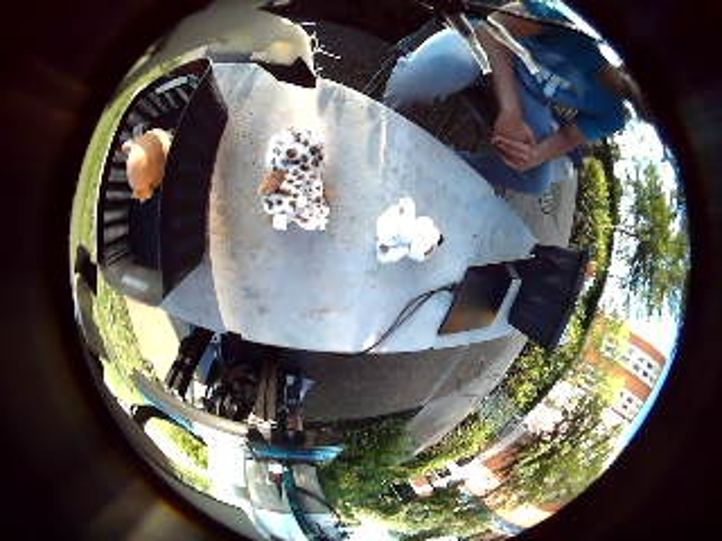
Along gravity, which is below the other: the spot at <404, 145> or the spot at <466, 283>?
The spot at <404, 145>.

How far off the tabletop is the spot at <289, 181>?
Around 3.0 inches.

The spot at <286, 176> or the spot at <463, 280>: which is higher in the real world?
The spot at <286, 176>.

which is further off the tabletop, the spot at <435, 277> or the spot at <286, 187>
The spot at <286, 187>.

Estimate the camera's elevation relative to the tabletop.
Around 13.0 inches.

